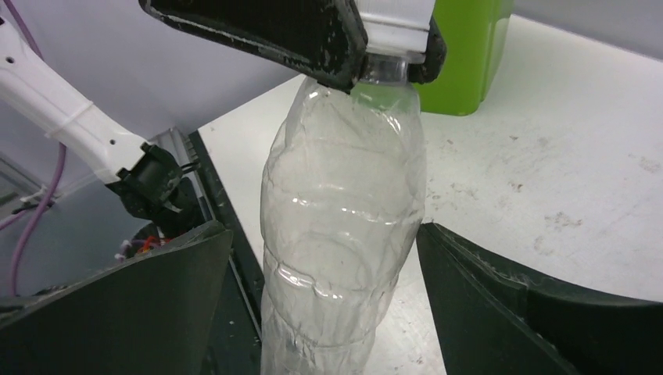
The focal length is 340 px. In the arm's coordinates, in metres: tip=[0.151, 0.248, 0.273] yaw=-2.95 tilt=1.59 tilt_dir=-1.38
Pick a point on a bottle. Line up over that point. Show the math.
Bottle: pixel (344, 194)
Going straight down, the gripper lands at: (322, 228)
Offset right in the picture ≈ 0.018 m
Offset up in the picture ≈ -0.013 m (measured in the arm's xy plane; from this camera angle, the point appears above the landing spot)
Picture right, in the arm's axes = (cos(yaw), sin(yaw)) = (cos(-2.95), sin(-2.95)) = (-0.982, -0.190)
Picture up, in the arm's axes = (-sin(yaw), cos(yaw)) = (0.190, -0.982)
Move = offset right · picture right + offset up · picture up = 0.018 · (-0.982, -0.190) + (-0.013) · (0.190, -0.982) = (-0.020, 0.009) m
Target = tip + move = (0.151, 0.248) + (-0.020, 0.009) = (0.131, 0.257) m
Distance to move = √((-0.020)² + 0.009²) = 0.022 m
Lined up before moving (within 0.02 m)? 0.022 ≥ 0.02, so no
